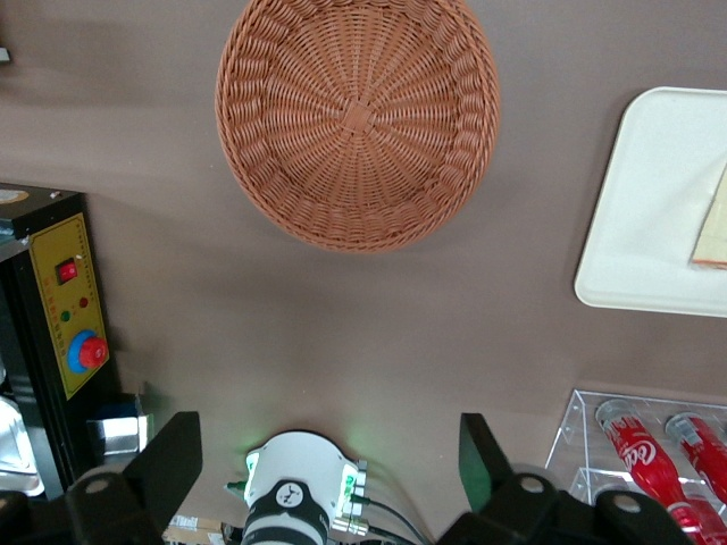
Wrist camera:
Which is closer: point <33, 34>, point <293, 438>?
=> Should be point <33, 34>.
depth of point <195, 340>
In centimeters, please.
=> Maybe 65.9 cm.
Compared with point <596, 175>, is point <351, 348> closer to the camera? Yes or no?
=> no
the depth at point <230, 299>, in centimeters?
=> Somewhere near 62.3 cm.
Looking at this photo, what's the depth of point <669, 379>, in centimeters?
=> That's 62.9 cm.
Say how far point <669, 379> is from point <230, 299>. In centimeters, please.
=> Just about 63.9 cm.
